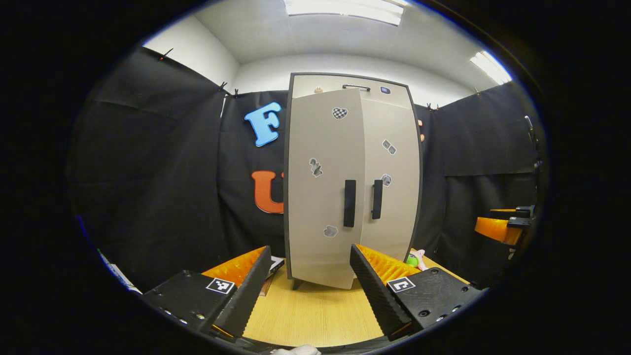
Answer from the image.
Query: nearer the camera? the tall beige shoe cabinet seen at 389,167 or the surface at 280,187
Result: the tall beige shoe cabinet seen at 389,167
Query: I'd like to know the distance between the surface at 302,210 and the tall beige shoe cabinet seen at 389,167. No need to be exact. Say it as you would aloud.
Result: thirty-one centimetres
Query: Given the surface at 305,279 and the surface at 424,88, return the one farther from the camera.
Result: the surface at 424,88
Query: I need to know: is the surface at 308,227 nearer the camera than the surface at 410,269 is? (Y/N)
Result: N
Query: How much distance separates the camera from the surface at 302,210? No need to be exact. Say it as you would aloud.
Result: forty-six centimetres
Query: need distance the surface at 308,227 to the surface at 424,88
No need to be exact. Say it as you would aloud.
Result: one hundred ninety-seven centimetres
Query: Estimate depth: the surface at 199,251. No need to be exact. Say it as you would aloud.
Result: sixty-seven centimetres
